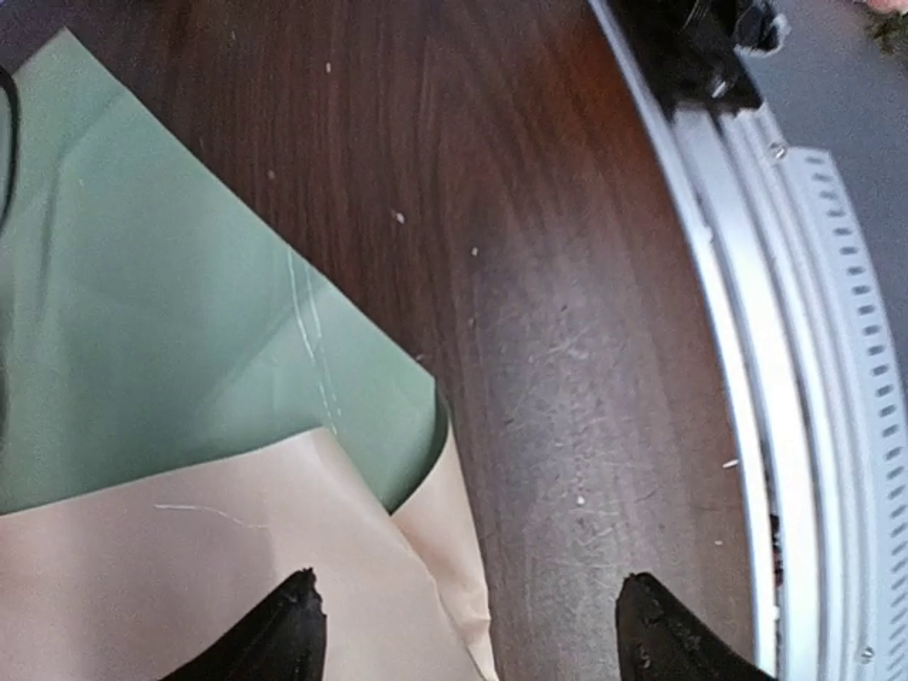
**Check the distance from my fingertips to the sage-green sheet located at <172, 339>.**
The sage-green sheet located at <172, 339> is 5.7 inches away.

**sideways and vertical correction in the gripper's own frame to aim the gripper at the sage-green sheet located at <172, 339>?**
To center the sage-green sheet located at <172, 339> on the tool axis, the gripper moves 4.5 inches to the left and 1.0 inches up.

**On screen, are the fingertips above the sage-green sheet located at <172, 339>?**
No.

